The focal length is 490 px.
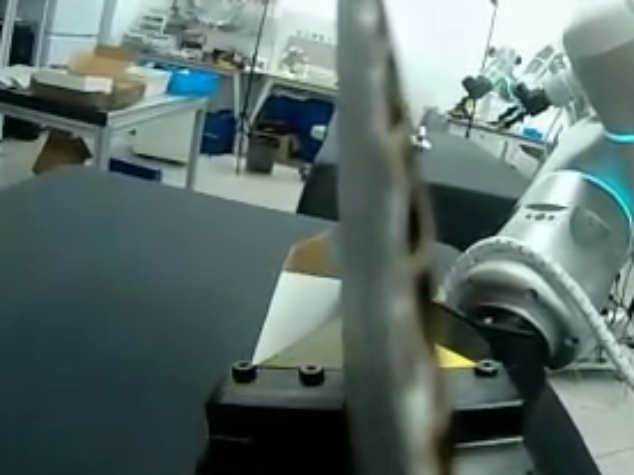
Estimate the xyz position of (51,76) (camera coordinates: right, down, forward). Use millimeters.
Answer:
(-809, -441, 1237)

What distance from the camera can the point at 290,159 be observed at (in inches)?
164.47

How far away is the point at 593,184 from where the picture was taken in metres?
0.320

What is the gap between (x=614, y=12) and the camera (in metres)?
0.214

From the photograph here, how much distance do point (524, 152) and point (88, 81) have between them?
384.7cm

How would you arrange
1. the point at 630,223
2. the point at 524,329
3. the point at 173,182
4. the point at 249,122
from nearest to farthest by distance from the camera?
the point at 524,329, the point at 630,223, the point at 173,182, the point at 249,122

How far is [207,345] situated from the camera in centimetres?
41.2

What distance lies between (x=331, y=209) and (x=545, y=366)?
0.918m

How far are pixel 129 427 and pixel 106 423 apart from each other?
1.6 cm

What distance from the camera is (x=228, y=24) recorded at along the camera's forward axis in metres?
4.414

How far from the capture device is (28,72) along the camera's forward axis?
1.438 m

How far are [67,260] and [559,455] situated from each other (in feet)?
1.660

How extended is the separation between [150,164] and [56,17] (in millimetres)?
1440

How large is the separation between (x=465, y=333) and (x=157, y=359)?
0.839 ft

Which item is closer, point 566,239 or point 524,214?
point 566,239

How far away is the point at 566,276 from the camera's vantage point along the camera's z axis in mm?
268

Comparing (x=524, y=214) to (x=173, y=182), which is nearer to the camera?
(x=524, y=214)

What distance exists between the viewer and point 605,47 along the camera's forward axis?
0.225m

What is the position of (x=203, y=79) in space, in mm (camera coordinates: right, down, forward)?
(-501, -667, 1968)

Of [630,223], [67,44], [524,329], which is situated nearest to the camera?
[524,329]

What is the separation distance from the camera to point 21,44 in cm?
293.7

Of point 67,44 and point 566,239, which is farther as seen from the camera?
point 67,44

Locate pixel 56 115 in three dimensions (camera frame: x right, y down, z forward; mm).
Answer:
(-774, -321, 1241)
